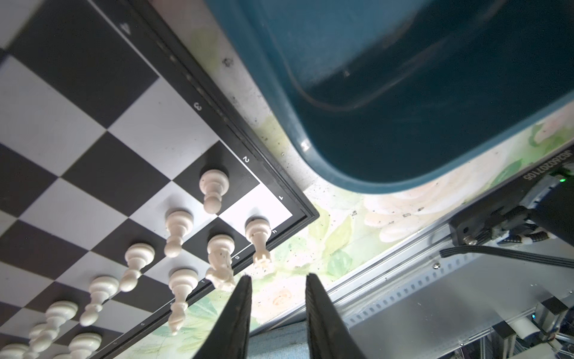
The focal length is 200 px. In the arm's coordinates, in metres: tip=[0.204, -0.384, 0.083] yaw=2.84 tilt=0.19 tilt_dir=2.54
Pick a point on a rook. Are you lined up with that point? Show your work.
Rook: at (257, 239)
Spot straight below the gripper: (264, 213)
Offset right in the picture: about -0.007 m
Offset up in the picture: about -0.009 m
Picture right, in the arm's axes = (cos(yaw), sin(yaw)) = (cos(2.84), sin(2.84)) = (-0.955, 0.297)
Picture up, in the arm's axes = (-sin(yaw), cos(yaw)) = (-0.297, -0.955)
Move = offset right * picture right + offset up * picture up = -0.007 * (-0.955, 0.297) + (-0.009) * (-0.297, -0.955) = (0.009, 0.007) m
New position = tip + move = (0.204, -0.384) + (0.009, 0.007) = (0.213, -0.377) m
Length of the move = sqrt(0.009^2 + 0.007^2) = 0.011 m
Lined up (within 0.02 m)? 0.011 < 0.02, so yes
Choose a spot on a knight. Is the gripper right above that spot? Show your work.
Knight: at (220, 257)
Spot straight below the gripper: (264, 213)
Offset right in the picture: about -0.030 m
Offset up in the picture: about -0.017 m
Picture right, in the arm's axes = (cos(yaw), sin(yaw)) = (cos(2.84), sin(2.84)) = (-0.955, 0.297)
Picture up, in the arm's axes = (-sin(yaw), cos(yaw)) = (-0.297, -0.955)
Move = offset right * picture right + offset up * picture up = -0.030 * (-0.955, 0.297) + (-0.017) * (-0.297, -0.955) = (0.034, 0.007) m
New position = tip + move = (0.204, -0.384) + (0.034, 0.007) = (0.238, -0.377) m
Length of the move = sqrt(0.034^2 + 0.007^2) = 0.035 m
Lined up (within 0.02 m)? 0.035 >= 0.02, so no
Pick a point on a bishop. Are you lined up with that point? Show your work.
Bishop: at (181, 292)
Spot straight below the gripper: (264, 213)
Offset right in the picture: about -0.062 m
Offset up in the picture: about -0.047 m
Picture right, in the arm's axes = (cos(yaw), sin(yaw)) = (cos(2.84), sin(2.84)) = (-0.955, 0.297)
Picture up, in the arm's axes = (-sin(yaw), cos(yaw)) = (-0.297, -0.955)
Move = offset right * picture right + offset up * picture up = -0.062 * (-0.955, 0.297) + (-0.047) * (-0.297, -0.955) = (0.073, 0.026) m
New position = tip + move = (0.204, -0.384) + (0.073, 0.026) = (0.277, -0.358) m
Length of the move = sqrt(0.073^2 + 0.026^2) = 0.077 m
Lined up (within 0.02 m)? 0.077 >= 0.02, so no
